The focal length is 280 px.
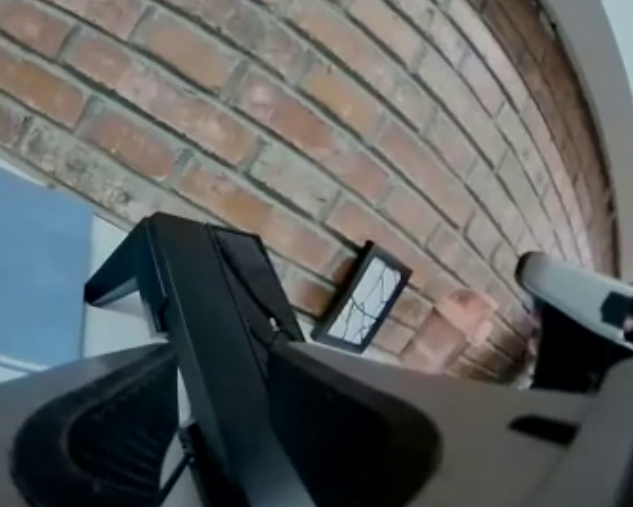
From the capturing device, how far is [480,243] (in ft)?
1.716

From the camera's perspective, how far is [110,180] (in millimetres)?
245

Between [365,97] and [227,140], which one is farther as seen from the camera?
[365,97]

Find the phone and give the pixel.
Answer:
(229, 415)

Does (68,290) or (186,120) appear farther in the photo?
(186,120)

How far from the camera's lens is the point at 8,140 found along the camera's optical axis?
173 mm

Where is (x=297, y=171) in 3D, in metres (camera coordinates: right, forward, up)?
(-0.020, 0.330, 0.097)

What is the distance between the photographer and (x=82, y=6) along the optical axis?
153 mm

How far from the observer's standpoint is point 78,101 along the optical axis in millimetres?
195

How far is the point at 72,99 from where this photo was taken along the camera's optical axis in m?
0.191

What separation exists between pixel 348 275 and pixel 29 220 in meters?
0.368

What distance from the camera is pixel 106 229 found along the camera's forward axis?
0.821 feet

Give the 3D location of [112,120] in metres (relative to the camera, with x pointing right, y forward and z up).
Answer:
(-0.206, 0.220, 0.137)

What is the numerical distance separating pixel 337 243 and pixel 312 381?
31.5 cm

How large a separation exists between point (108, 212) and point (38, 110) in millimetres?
144

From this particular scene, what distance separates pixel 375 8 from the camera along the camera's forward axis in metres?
0.284

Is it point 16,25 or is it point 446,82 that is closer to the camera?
point 16,25

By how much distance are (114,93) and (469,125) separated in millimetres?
487
